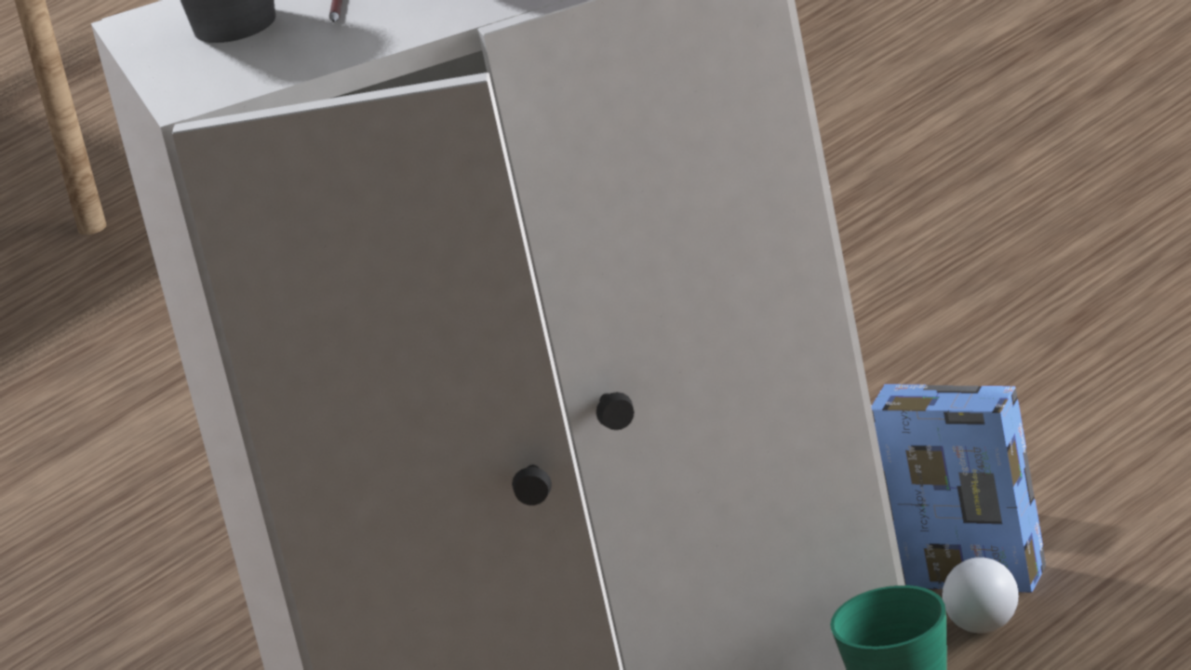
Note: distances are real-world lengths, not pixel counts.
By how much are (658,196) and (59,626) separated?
2.582ft

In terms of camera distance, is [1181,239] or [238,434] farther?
[1181,239]

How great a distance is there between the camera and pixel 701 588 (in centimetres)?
326.4

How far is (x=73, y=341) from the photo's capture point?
4.11 m

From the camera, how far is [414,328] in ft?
10.03

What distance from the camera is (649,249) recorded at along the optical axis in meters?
3.14

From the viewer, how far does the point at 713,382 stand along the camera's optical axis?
10.499 feet

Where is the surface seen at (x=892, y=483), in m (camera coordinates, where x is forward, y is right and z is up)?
(3.402, 0.227, -0.113)

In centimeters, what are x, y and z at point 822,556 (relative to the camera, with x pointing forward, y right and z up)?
(328.7, 16.7, -16.3)

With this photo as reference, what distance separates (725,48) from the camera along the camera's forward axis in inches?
122.00

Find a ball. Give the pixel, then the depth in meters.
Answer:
(980,595), 3.335 meters

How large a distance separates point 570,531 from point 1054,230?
3.067 ft

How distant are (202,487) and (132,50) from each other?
760mm

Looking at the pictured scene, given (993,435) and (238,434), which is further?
(993,435)

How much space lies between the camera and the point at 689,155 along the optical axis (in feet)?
10.24

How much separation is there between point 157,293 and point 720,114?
3.831 feet

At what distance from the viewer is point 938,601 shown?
3252mm
